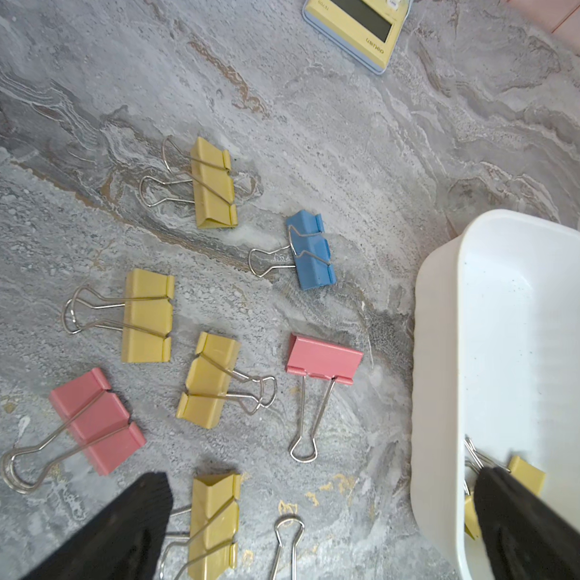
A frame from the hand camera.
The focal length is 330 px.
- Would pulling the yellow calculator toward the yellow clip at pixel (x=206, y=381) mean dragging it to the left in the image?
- Yes
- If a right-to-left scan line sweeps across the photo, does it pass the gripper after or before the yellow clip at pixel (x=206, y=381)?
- Before
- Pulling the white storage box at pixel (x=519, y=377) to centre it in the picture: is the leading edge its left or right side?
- Left
